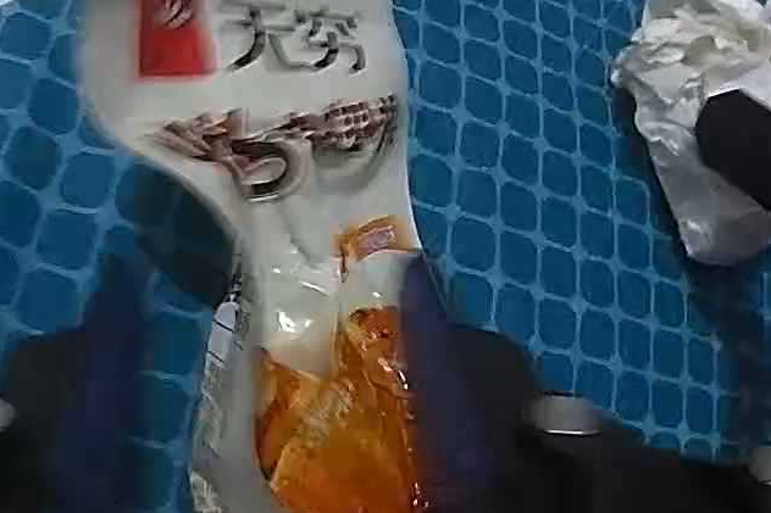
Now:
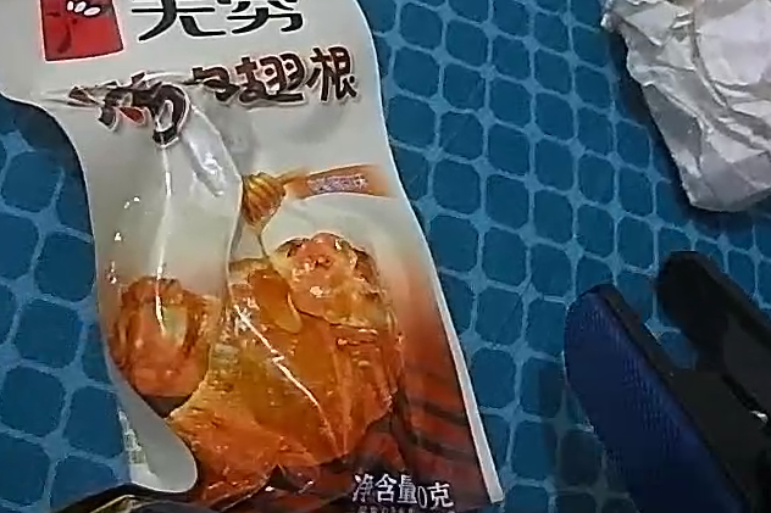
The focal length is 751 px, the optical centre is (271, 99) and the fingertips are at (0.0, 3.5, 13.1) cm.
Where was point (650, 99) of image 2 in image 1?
[656, 155]
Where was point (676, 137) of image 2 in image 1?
[679, 192]
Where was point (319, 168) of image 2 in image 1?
[359, 222]
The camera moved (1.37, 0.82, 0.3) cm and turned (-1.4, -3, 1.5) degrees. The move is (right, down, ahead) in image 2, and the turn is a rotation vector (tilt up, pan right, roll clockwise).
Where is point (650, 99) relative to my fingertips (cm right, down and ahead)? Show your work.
In image 1: (656, 155)
Lens distortion: too large to triangulate
Depth ≈ 16.0 cm
Right of the camera ≈ 8.9 cm
Down from the camera ≈ 0.0 cm
Offset = (right, down, depth) − fingertips = (8.9, 0.0, 16.0) − (0.0, 3.5, 13.1) = (8.9, -3.5, 2.9) cm
Between the fingers? no
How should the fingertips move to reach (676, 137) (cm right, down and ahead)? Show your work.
In image 1: (679, 192)
Lens distortion: too large to triangulate
Depth ≈ 15.5 cm
Right of the camera ≈ 9.3 cm
Down from the camera ≈ 0.9 cm
Offset = (right, down, depth) − fingertips = (9.3, 0.9, 15.5) − (0.0, 3.5, 13.1) = (9.3, -2.6, 2.4) cm
Between the fingers? no
